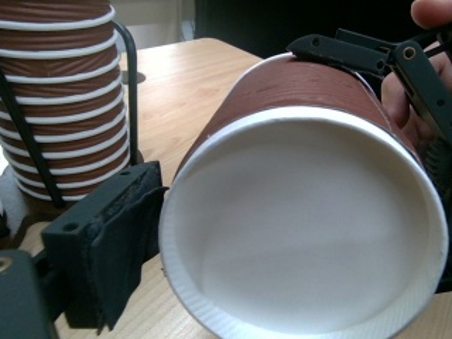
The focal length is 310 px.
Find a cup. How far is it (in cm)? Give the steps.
Position in the image: (256, 188)
Endpoints: (168, 195), (437, 195)
Size in the image = 437 - 168 = 269 px
Real size ≈ 6.0 cm
Distance = focal length * real size / size in the image = 310 * 6.0 / 269 = 6.9 cm
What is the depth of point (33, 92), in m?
0.179
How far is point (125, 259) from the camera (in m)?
0.075
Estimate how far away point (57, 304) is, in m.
0.062
